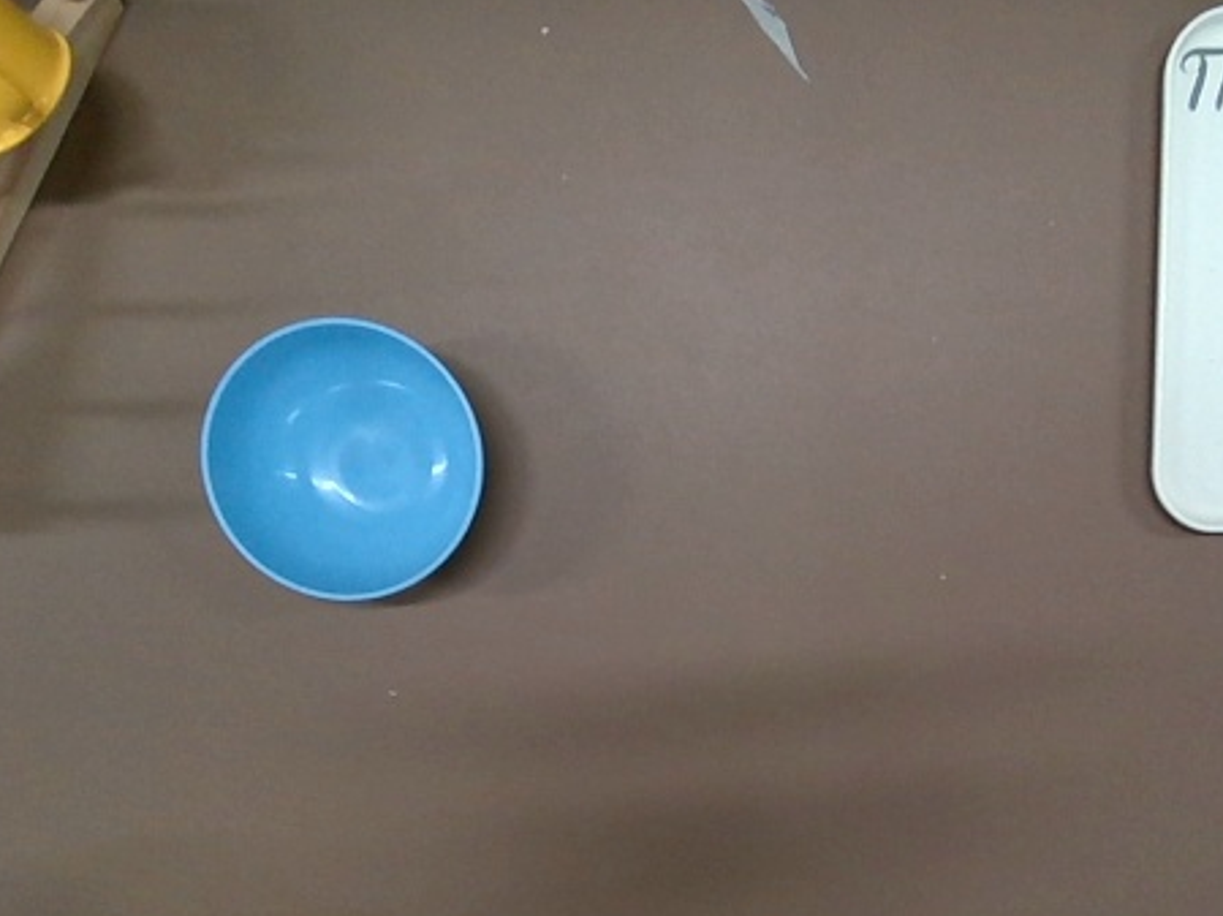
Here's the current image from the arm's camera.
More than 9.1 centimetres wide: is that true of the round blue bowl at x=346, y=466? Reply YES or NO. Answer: YES
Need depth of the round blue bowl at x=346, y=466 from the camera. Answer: Estimated at 21.2 inches.
